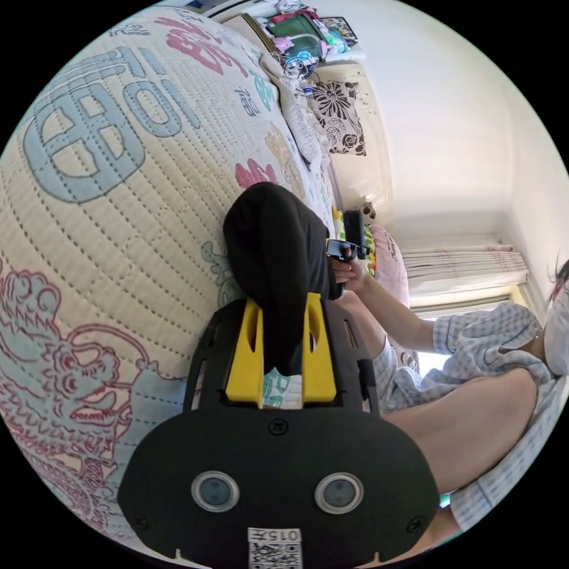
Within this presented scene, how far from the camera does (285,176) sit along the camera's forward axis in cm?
28.1

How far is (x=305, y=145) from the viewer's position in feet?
1.501

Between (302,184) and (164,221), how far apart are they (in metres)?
0.403

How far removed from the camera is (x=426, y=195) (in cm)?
142.5

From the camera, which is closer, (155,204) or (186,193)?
(155,204)

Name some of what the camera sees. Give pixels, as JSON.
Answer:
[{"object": "printed quilt", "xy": [106, 189]}]

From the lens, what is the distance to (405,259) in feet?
5.318

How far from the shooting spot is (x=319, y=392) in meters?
0.060

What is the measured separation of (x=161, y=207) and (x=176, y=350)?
0.082 m

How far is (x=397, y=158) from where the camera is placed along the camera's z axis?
123.1 cm

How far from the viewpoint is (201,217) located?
108 mm

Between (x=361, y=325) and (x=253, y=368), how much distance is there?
458 millimetres

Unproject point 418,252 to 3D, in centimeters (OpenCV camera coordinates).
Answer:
(150.9, -37.6, 160.6)

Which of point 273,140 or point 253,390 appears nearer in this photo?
point 253,390

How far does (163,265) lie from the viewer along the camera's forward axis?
8.0 centimetres

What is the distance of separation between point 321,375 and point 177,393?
0.079 m

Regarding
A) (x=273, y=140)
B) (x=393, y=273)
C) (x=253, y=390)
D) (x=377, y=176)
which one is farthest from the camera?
(x=377, y=176)

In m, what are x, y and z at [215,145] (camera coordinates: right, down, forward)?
(-0.062, -0.126, 0.121)
